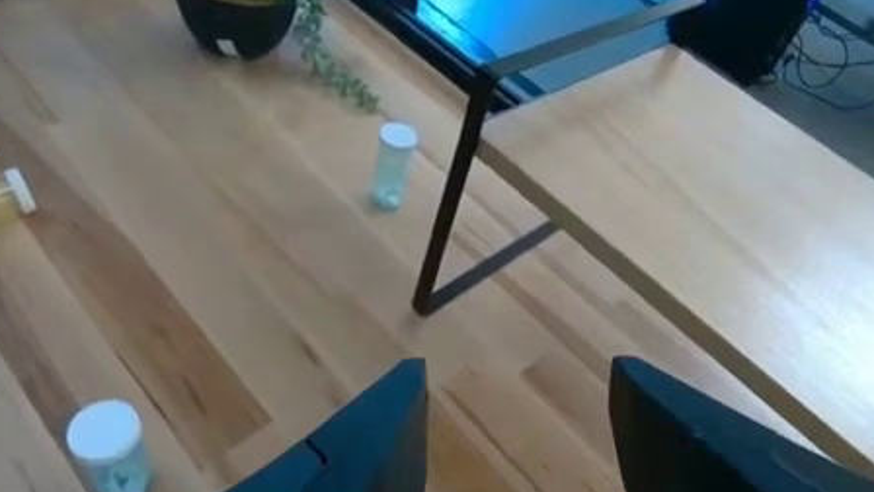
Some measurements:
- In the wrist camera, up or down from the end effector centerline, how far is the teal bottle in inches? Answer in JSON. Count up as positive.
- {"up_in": -4.0}
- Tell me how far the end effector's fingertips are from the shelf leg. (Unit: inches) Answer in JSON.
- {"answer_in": 9.3}
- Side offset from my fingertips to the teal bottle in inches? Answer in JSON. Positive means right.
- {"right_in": -6.2}
